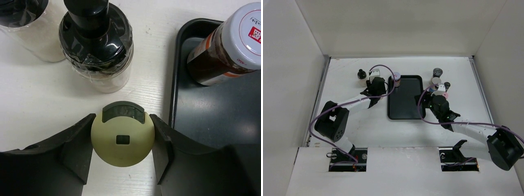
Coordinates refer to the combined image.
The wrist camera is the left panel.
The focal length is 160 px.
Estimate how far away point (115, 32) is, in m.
0.112
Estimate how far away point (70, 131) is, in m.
0.100
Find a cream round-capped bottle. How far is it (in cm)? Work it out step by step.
Position in the image: (122, 143)
Opposite edges: (100, 156), (145, 111)
Span in the image = sqrt((145 - 100)^2 + (156 - 111)^2) = 64 px
Physical span: about 4.7 cm
Depth = focal length * physical span / span in the image = 160 * 4.7 / 64 = 11.8 cm
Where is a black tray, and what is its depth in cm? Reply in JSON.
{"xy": [212, 118], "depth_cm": 23.0}
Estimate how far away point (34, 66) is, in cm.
22.2
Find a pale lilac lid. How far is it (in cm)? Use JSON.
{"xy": [229, 49], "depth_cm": 14.5}
